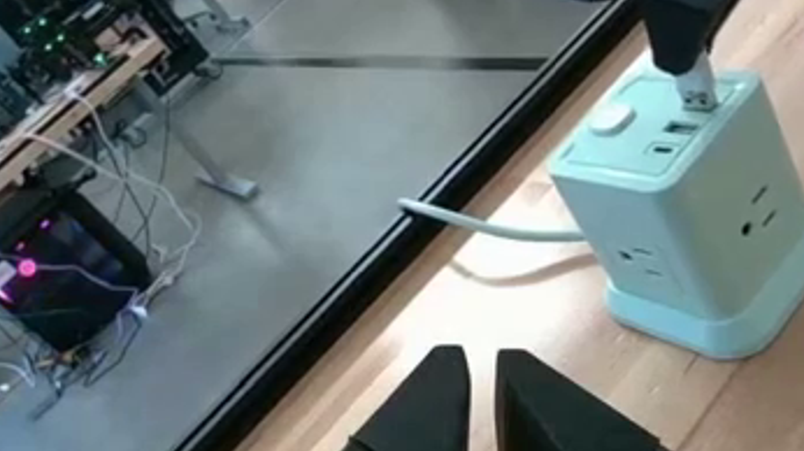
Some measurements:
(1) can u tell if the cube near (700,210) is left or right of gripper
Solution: Right
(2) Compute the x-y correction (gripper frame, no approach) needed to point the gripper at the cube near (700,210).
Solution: Right by 9.0 centimetres; down by 2.1 centimetres
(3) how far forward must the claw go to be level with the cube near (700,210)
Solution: About 15.6 centimetres
